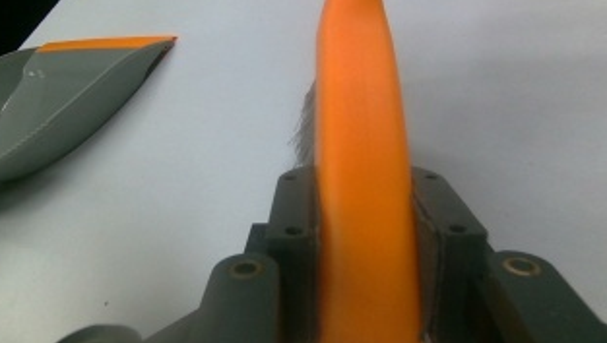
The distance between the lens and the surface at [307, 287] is 76 millimeters.
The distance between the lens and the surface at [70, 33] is 386 millimeters.
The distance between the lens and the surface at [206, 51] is 267 millimeters.
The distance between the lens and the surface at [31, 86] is 353 millimeters.
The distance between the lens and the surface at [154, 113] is 257 millimeters.
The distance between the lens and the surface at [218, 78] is 245 millimeters.
